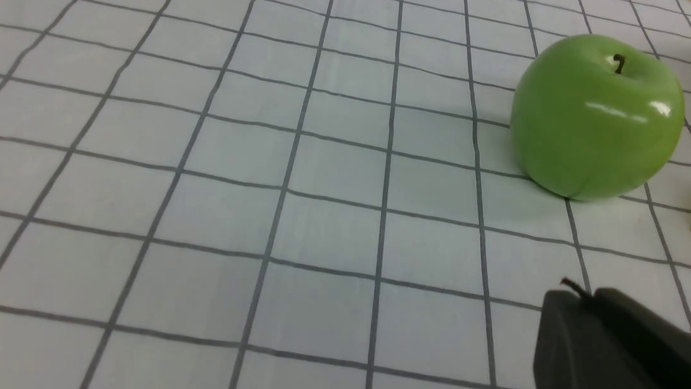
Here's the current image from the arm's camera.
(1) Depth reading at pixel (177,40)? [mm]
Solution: About 327 millimetres.
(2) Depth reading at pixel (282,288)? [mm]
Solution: About 234 millimetres.
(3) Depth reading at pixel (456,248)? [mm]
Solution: About 263 millimetres.
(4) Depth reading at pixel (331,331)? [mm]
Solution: About 225 millimetres.
